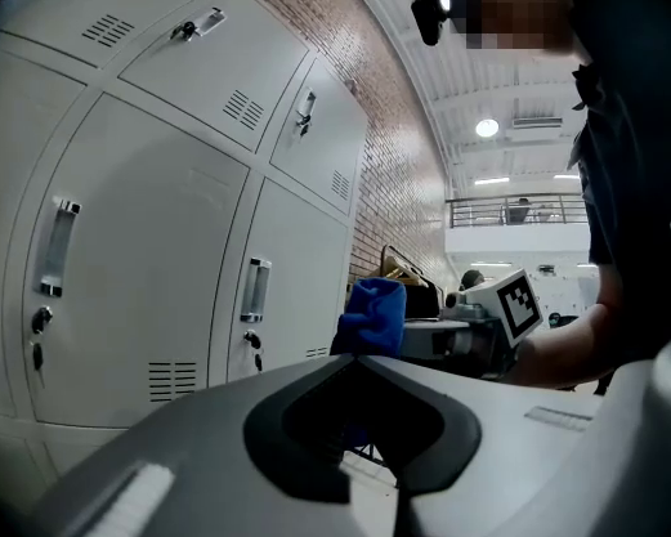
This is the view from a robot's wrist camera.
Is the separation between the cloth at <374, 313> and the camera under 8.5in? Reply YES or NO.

YES

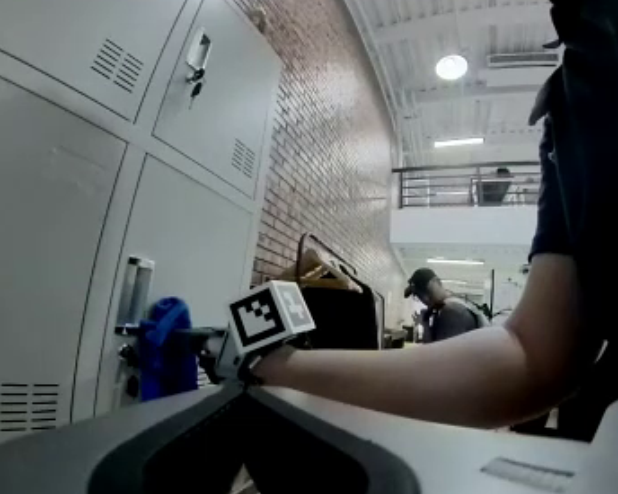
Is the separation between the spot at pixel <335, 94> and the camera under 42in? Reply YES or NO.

NO

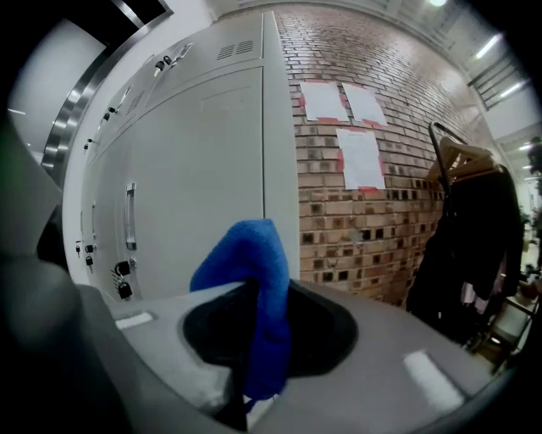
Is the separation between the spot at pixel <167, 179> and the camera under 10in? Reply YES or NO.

YES

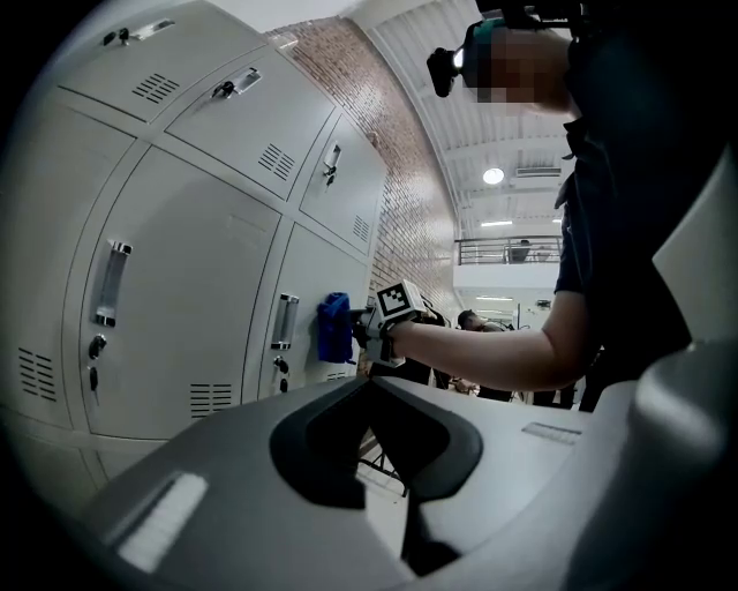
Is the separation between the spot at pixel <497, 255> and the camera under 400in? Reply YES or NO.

YES

